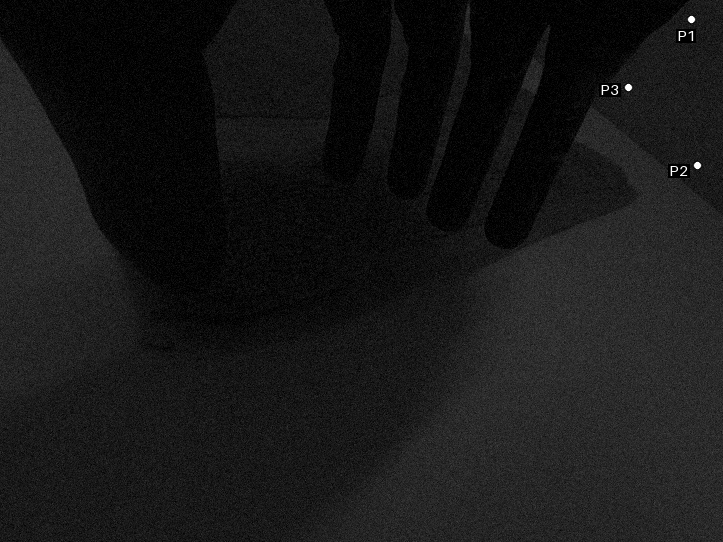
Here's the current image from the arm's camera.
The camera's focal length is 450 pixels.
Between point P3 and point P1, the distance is 0.09 m.
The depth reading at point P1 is 0.52 m.
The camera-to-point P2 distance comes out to 0.56 m.
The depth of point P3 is 0.58 m.
